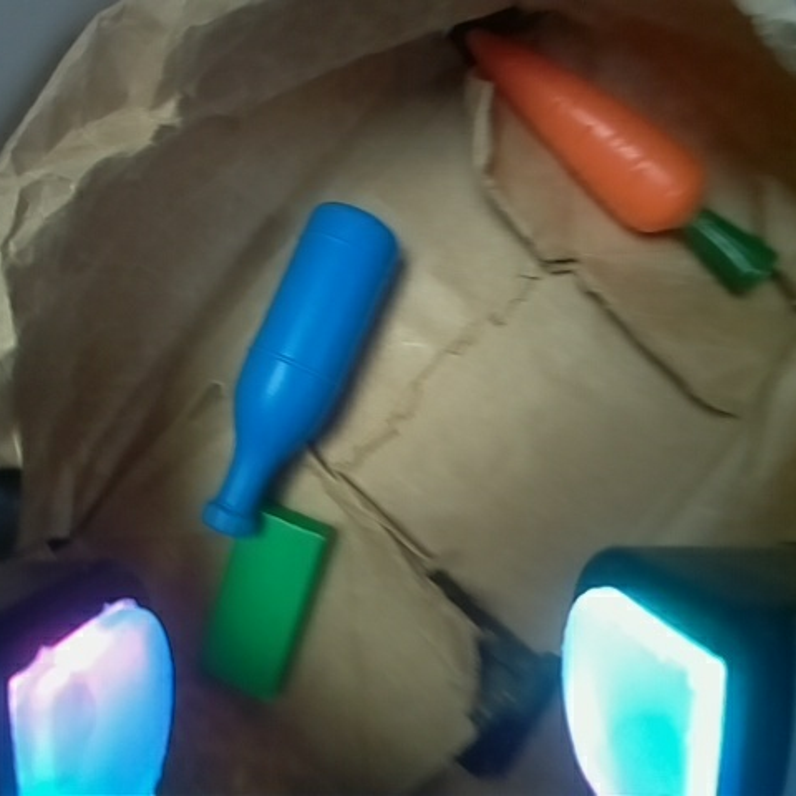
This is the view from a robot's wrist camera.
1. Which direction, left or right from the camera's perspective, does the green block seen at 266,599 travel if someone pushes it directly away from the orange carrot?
left
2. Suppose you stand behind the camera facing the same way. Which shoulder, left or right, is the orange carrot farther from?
left
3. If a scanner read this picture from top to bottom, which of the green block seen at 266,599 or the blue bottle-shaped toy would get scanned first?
the blue bottle-shaped toy
